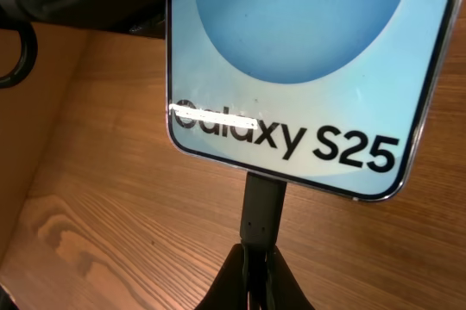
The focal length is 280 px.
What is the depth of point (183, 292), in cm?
38.5
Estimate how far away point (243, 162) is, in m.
0.080
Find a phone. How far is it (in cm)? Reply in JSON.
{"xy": [302, 76], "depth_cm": 6.8}
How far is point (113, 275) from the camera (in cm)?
45.9
